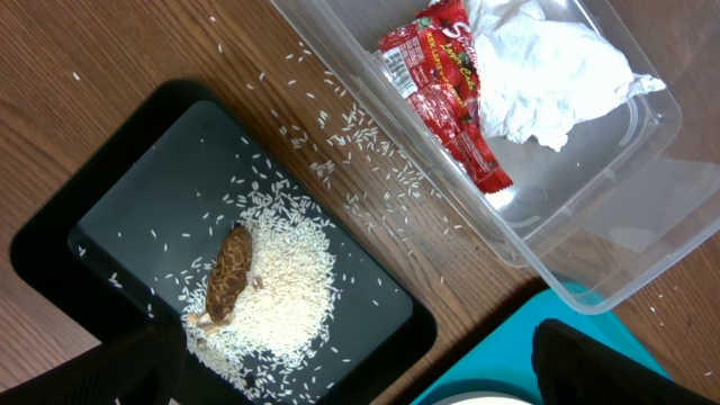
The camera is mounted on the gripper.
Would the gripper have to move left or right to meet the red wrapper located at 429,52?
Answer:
right
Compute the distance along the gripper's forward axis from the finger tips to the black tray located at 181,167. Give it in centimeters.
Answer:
19.4 cm
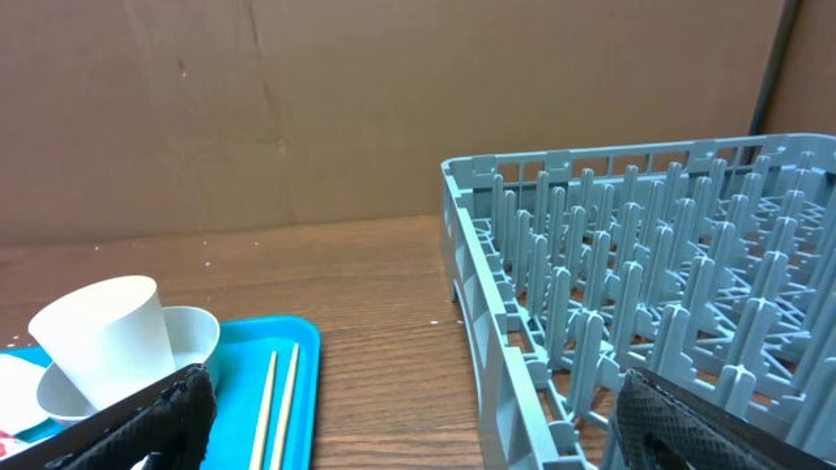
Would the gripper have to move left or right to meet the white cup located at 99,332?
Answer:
left
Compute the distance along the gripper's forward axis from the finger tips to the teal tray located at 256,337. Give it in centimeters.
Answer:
24.5 cm
